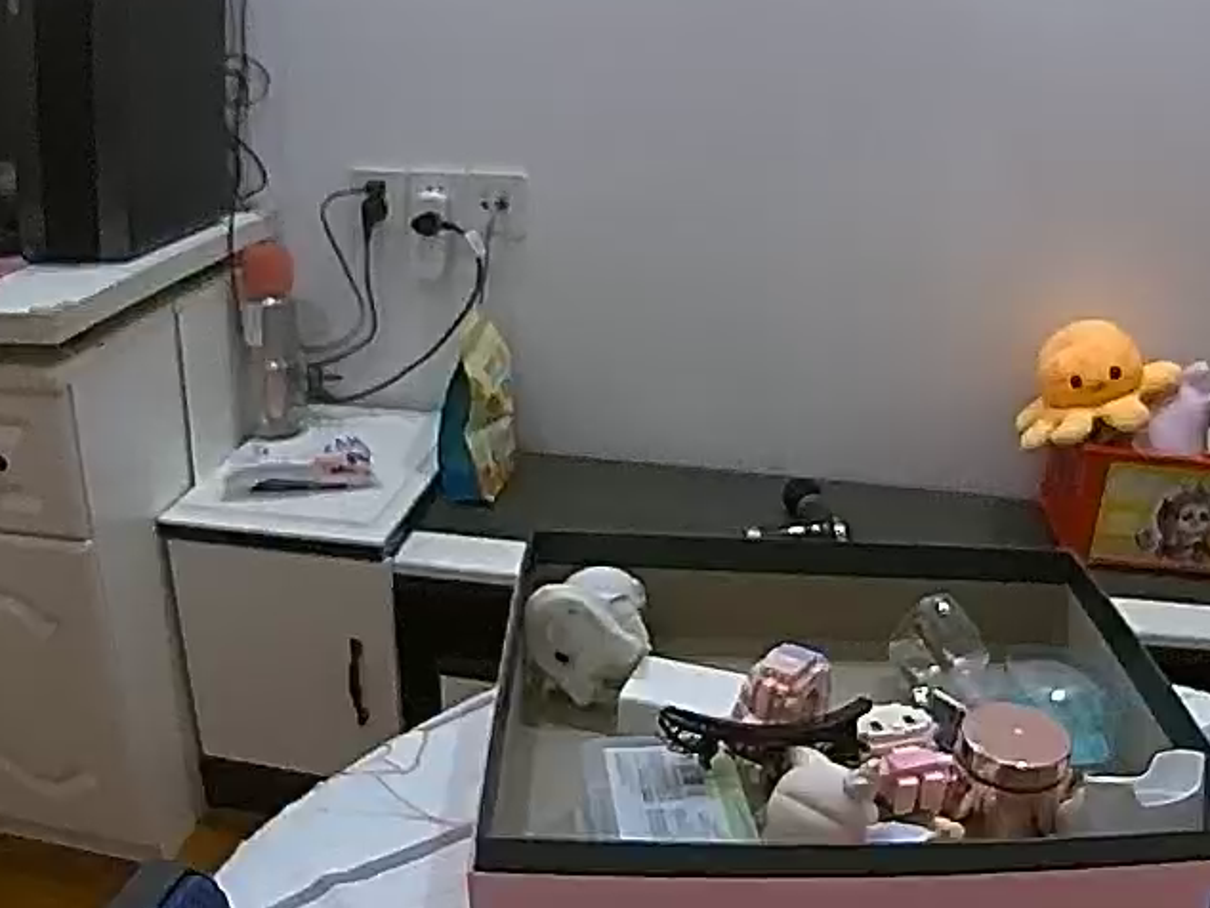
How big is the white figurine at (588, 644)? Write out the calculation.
Real size: about 6.0 cm
Edges: (578, 570), (596, 704)
Size in pixels = sqrt((596 - 578)^2 + (704 - 570)^2) = 135 px
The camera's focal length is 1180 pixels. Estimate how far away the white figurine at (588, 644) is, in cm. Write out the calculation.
Depth = focal length * real size / size in pixels = 1180 * 6.0 / 135 = 52.4 cm
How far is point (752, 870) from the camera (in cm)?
36.5
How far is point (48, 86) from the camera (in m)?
1.135
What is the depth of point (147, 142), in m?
1.252
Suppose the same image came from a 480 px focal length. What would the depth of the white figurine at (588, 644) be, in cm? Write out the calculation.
Depth = focal length * real size / size in pixels = 480 * 6.0 / 135 = 21.3 cm
